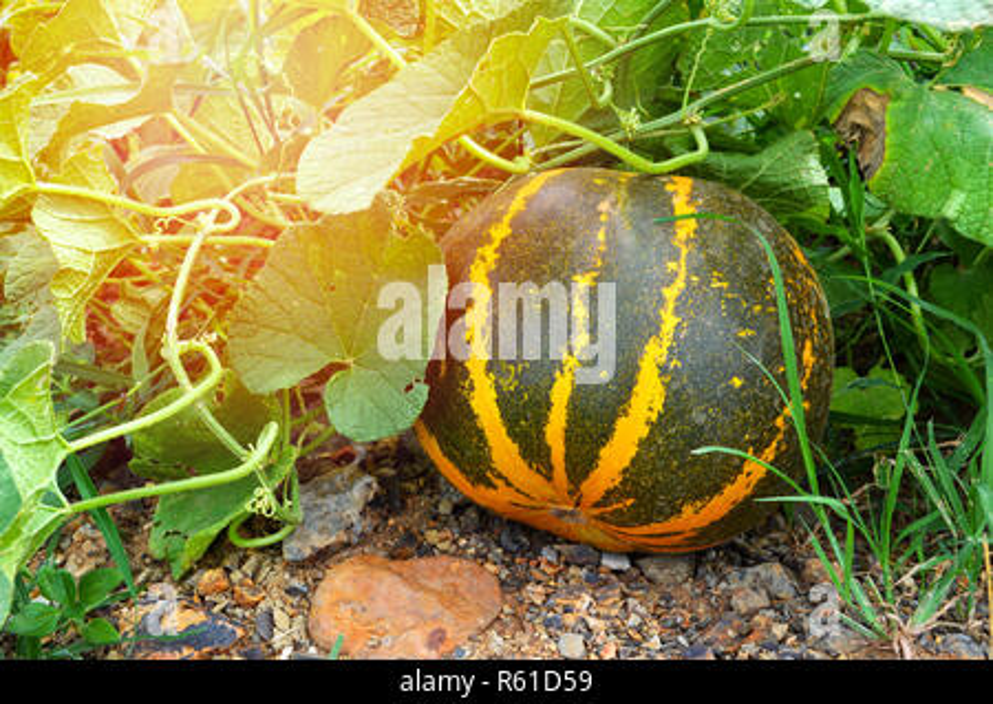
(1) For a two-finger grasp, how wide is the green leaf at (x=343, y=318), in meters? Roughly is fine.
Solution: 0.11 metres
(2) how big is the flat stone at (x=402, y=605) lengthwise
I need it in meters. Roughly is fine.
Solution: 0.10 metres
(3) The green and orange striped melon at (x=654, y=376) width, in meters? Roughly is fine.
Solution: 0.21 metres
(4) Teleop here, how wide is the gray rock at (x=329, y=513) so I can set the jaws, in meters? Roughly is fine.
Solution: 0.04 metres
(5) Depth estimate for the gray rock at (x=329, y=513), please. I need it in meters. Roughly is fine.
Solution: 0.80 metres
